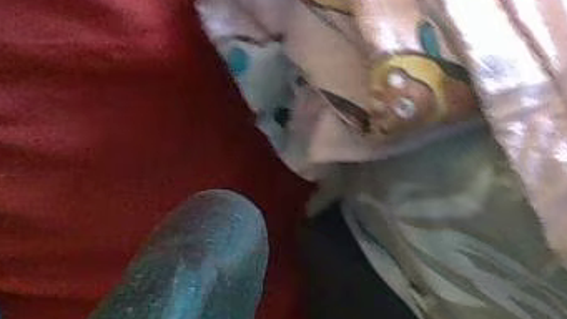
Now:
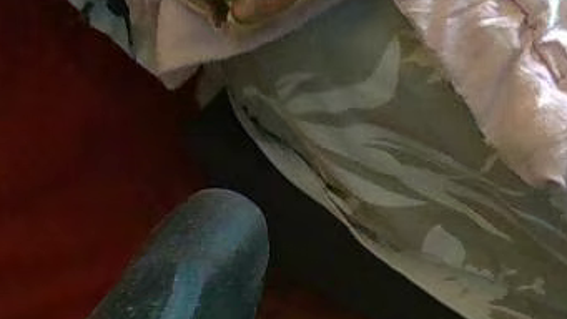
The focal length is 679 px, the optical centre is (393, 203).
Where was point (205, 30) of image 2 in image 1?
[350, 138]
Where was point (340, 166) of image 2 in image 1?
[425, 265]
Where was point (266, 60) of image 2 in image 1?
[386, 172]
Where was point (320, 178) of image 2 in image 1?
[406, 277]
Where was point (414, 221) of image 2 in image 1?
out of view
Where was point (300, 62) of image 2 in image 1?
[412, 175]
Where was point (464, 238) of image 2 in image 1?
out of view
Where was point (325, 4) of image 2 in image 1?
[441, 132]
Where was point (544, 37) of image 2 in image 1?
out of view
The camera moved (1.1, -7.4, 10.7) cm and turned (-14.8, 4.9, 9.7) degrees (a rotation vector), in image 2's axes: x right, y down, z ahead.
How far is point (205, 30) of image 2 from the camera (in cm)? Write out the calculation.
Match in image 1: (350, 138)
Lens distortion: small
Without the rotation = (350, 138) rotated by (14.8, -4.9, -9.7) degrees = (260, -34)
Shift in y = -34 − 30 = -64 px
Pixels from centre = -34 − 203 = -237 px
Depth = (focal length × move down − pixels from centre × move ahead) ÷ shift = (679 × (-7.4) − (-237) × 10.7) ÷ (-64) = (-5024.6 − (-2535.9)) ÷ (-64) = -2488.7 ÷ (-64) = 38.9 cm
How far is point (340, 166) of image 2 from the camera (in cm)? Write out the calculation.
Match in image 1: (425, 265)
Lens distortion: small
Without the rotation = (425, 265) rotated by (14.8, -4.9, -9.7) degrees = (362, 88)
Shift in y = 88 − 166 = -78 px
Pixels from centre = 88 − 203 = -115 px
Depth = (focal length × move down − pixels from centre × move ahead) ÷ shift = (679 × (-7.4) − (-115) × 10.7) ÷ (-78) = (-5024.6 − (-1230.5)) ÷ (-78) = -3794.1 ÷ (-78) = 48.6 cm
